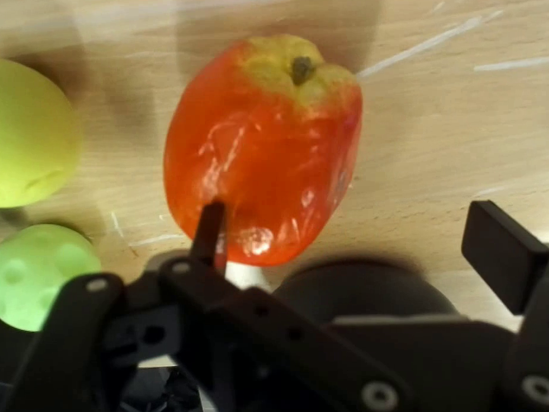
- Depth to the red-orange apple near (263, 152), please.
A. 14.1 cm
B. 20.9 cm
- A
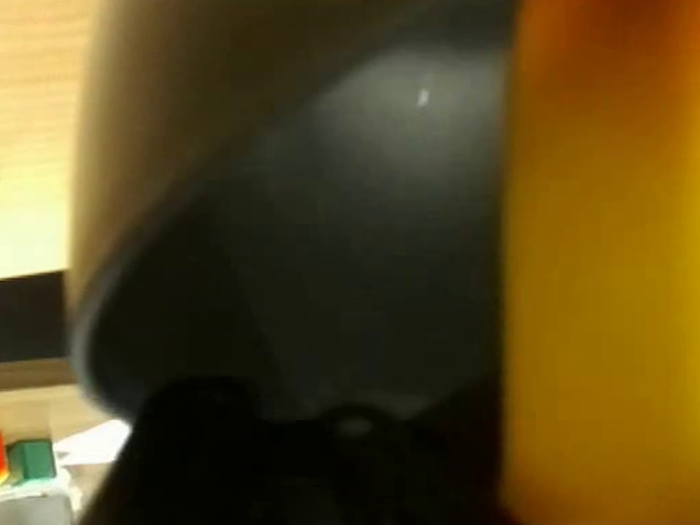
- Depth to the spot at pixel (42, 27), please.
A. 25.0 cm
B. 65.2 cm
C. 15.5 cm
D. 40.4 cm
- C
